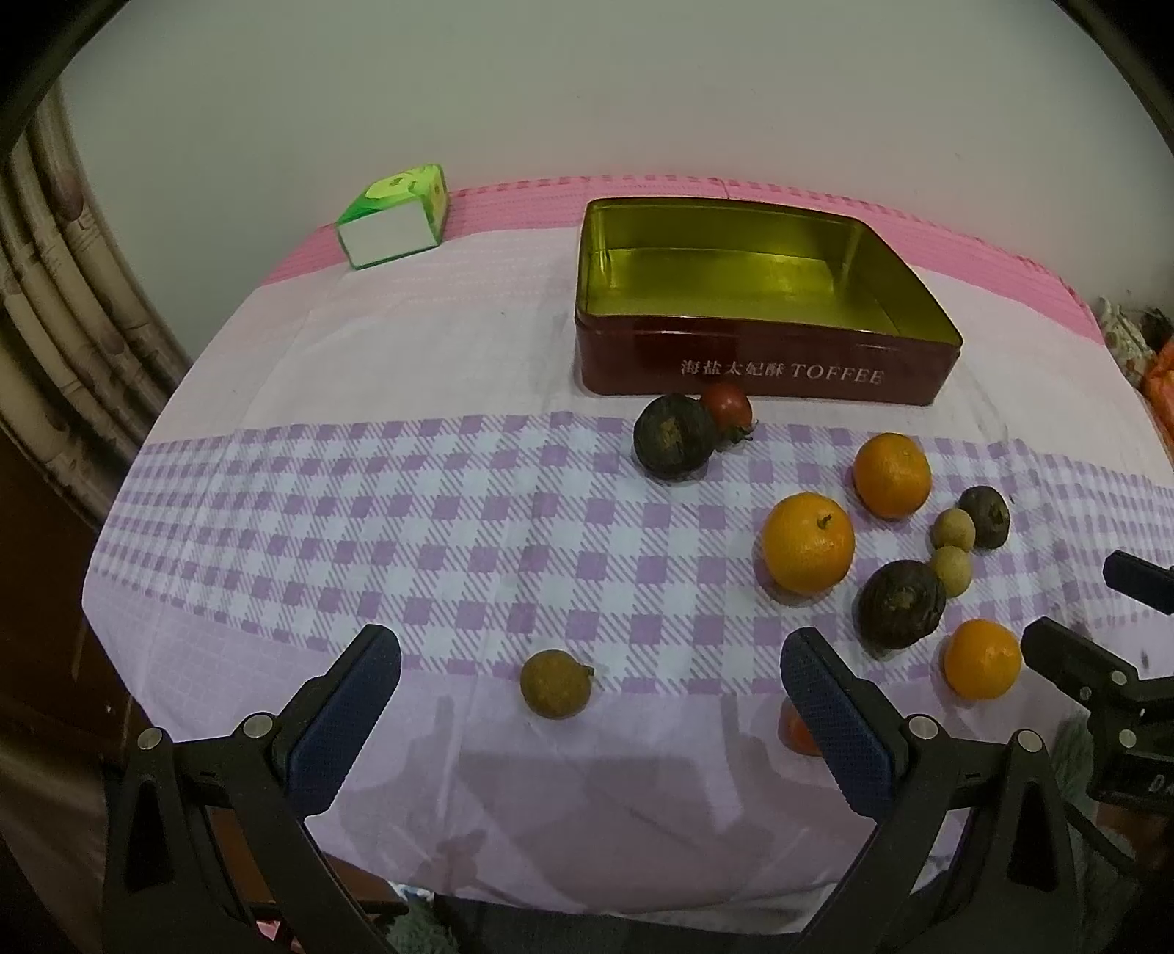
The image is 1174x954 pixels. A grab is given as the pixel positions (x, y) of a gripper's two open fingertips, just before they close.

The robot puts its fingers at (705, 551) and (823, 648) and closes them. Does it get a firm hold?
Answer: No

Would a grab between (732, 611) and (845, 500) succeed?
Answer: Yes

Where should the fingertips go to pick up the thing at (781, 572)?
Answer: [[745, 509], [855, 600]]

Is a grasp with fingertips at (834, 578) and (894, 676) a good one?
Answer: No

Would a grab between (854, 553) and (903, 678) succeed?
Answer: No

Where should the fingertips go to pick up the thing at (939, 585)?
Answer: [[859, 554], [919, 666]]

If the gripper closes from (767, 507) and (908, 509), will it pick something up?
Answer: No

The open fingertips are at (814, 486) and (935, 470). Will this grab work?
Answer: Yes

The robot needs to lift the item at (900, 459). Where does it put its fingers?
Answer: [[838, 446], [929, 531]]

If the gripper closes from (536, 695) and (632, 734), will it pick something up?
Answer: No

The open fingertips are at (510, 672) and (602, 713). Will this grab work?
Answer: Yes

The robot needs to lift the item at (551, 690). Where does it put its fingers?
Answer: [[514, 732], [601, 641]]

